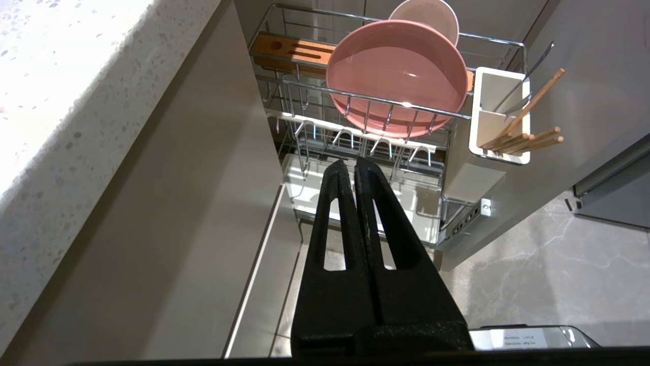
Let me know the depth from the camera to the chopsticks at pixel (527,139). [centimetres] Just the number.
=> 39.4
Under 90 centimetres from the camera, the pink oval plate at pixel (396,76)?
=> Yes.
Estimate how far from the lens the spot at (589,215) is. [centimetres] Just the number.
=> 101.3
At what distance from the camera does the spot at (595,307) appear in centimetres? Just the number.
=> 89.0
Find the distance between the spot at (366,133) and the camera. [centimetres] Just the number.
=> 58.9
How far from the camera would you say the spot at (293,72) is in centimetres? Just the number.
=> 55.5
